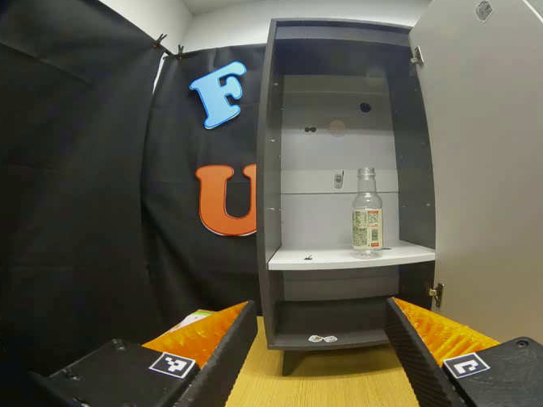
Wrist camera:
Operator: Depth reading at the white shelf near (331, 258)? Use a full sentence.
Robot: The white shelf near (331, 258) appears at a camera distance of 51.2 cm.
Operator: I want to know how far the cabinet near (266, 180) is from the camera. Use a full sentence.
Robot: Measured from the camera, the cabinet near (266, 180) is 47.3 cm away.
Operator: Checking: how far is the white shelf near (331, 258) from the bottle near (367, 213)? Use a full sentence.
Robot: The segment joining the white shelf near (331, 258) and the bottle near (367, 213) has a length of 13.5 cm.
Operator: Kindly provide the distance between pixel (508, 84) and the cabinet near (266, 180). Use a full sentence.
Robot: The distance from pixel (508, 84) to the cabinet near (266, 180) is 43.6 cm.
